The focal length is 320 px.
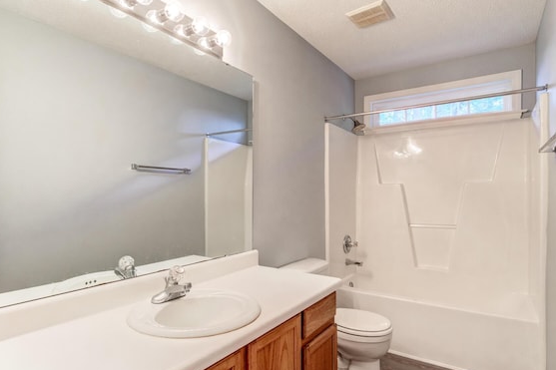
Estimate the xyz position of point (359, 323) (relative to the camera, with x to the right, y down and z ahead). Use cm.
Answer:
(52, 90, 209)

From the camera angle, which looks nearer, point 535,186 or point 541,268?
point 541,268

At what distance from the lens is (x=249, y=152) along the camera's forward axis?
6.24 ft

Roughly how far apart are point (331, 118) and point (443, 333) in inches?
71.6

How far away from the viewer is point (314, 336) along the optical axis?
1374mm

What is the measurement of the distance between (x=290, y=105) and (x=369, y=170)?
135cm

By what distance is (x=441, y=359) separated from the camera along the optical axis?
232 centimetres

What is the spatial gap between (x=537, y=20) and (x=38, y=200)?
3.09 m

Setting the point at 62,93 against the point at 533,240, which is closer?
the point at 62,93

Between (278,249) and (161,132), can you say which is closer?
(161,132)

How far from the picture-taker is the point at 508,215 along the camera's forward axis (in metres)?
2.71

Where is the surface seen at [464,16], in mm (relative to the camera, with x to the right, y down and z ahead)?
(1251, -1134, 2237)

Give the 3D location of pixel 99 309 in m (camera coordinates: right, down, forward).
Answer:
(-0.62, 0.44, 1.09)

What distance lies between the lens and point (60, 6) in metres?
1.08

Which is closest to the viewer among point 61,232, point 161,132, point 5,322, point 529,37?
point 5,322

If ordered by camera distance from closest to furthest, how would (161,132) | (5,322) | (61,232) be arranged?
(5,322) < (61,232) < (161,132)

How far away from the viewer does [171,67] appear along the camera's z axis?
1468mm

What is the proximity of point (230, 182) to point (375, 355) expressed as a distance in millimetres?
1371

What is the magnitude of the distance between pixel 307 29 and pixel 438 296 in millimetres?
2474

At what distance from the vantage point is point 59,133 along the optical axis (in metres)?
1.05

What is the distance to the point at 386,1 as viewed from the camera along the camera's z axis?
6.75 ft

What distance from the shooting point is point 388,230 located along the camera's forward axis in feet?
10.3

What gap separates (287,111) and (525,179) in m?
2.01
